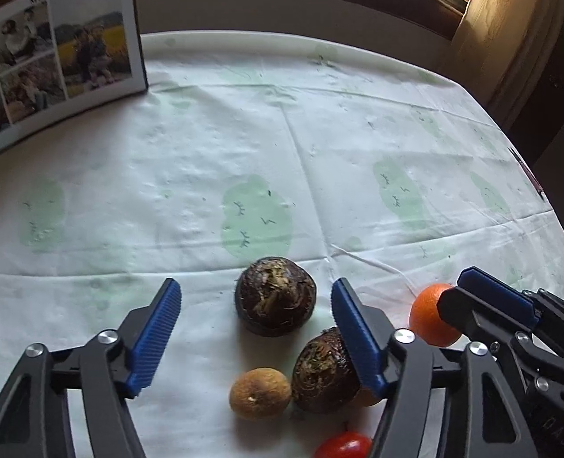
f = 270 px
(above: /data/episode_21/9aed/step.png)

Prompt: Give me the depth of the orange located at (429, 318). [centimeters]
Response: 12.3 centimeters

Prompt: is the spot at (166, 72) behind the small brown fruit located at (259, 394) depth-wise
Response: yes

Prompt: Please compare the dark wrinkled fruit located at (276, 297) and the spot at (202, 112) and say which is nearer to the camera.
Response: the dark wrinkled fruit located at (276, 297)

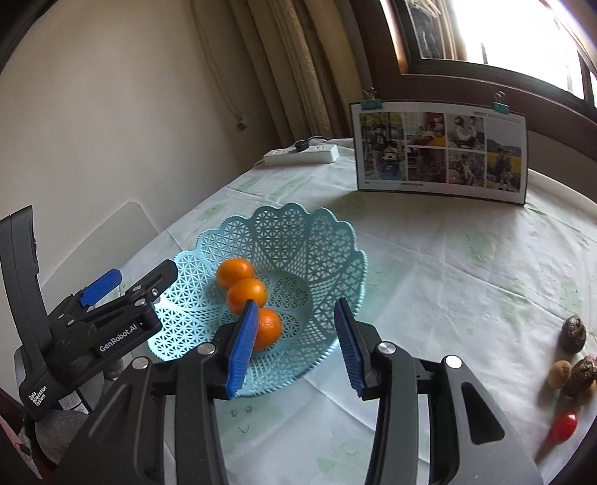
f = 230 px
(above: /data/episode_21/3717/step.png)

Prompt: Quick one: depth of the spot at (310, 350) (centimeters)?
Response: 16.6 centimeters

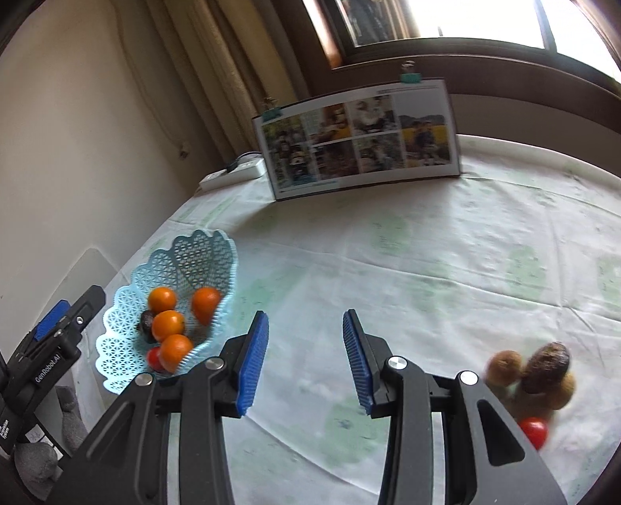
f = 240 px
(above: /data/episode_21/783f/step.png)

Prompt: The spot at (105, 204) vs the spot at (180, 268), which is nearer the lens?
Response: the spot at (180, 268)

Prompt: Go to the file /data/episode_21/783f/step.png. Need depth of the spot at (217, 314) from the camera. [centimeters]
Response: 16.7 centimeters

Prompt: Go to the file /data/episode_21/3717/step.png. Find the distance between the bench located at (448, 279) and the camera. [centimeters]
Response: 19.5 centimeters

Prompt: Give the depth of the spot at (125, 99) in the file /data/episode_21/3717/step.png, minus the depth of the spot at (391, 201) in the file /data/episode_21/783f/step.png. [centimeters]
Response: 16.2 centimeters

